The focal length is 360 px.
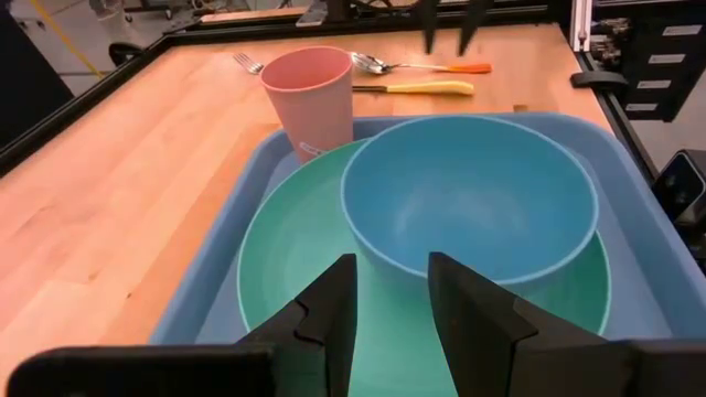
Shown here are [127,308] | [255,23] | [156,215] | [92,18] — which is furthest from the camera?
[92,18]

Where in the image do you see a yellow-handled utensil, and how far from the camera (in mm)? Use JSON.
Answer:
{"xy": [425, 89], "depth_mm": 454}

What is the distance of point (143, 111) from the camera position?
532mm

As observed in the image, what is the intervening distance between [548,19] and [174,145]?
58.5 centimetres

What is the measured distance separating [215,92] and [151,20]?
4.507 metres

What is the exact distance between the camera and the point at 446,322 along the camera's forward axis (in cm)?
8.9

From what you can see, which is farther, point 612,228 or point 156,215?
point 156,215

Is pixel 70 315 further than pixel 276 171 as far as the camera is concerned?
No

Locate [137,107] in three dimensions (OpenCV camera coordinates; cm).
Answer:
(-33.5, -14.6, 54.4)

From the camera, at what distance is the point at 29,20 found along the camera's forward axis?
3491mm

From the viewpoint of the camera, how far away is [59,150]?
48.2 centimetres

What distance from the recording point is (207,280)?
0.276 m

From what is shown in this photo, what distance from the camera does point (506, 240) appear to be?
0.794ft

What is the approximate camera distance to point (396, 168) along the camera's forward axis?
26.9cm

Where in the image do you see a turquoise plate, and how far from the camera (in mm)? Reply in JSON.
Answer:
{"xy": [289, 243], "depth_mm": 287}

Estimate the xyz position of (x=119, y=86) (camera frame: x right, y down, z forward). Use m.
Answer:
(-0.409, -0.201, 0.613)

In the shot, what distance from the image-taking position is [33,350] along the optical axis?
269mm

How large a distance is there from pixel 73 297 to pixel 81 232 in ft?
0.281

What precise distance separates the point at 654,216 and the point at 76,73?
3.817 metres

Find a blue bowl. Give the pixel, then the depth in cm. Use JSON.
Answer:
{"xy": [469, 199], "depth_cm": 26.8}
